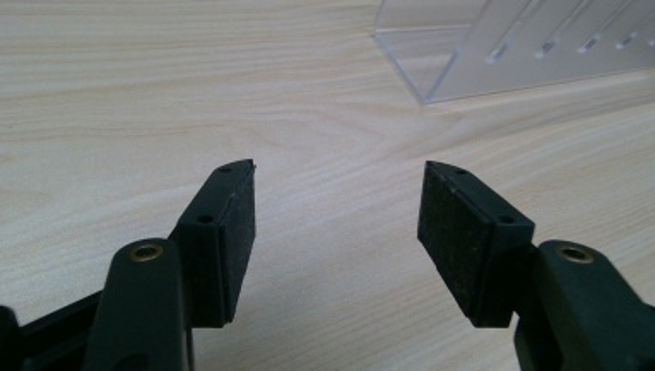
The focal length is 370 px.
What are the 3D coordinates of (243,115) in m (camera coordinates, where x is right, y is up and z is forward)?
(-0.041, 0.034, 0.178)

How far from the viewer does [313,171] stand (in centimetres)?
17.0

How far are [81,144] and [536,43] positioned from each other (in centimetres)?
23.1

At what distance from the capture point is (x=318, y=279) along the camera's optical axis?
14.3 centimetres

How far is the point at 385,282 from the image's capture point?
14.9 centimetres

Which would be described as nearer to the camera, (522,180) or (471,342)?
(471,342)

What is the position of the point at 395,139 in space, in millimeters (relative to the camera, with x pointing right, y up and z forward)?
(35, 24, 196)

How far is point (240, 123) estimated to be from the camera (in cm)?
17.5

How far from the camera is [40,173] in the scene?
13.7 cm

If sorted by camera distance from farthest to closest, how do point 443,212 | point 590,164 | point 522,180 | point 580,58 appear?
point 580,58 → point 590,164 → point 522,180 → point 443,212

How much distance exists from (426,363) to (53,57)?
21.0 cm

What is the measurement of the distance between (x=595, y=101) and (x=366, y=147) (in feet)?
0.622

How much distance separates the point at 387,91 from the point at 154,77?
0.407 feet

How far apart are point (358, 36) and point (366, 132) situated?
8.1 centimetres

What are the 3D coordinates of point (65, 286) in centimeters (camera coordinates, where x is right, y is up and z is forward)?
(-8.7, -3.3, 11.8)

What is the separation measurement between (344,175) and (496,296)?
101 mm

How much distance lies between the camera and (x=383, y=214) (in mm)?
167

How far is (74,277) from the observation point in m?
0.121

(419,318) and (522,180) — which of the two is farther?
(522,180)

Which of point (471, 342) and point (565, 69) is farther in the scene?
point (565, 69)

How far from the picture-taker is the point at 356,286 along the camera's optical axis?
0.145m

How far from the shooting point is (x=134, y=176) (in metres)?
0.146

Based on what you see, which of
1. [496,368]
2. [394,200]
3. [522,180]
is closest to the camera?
[496,368]
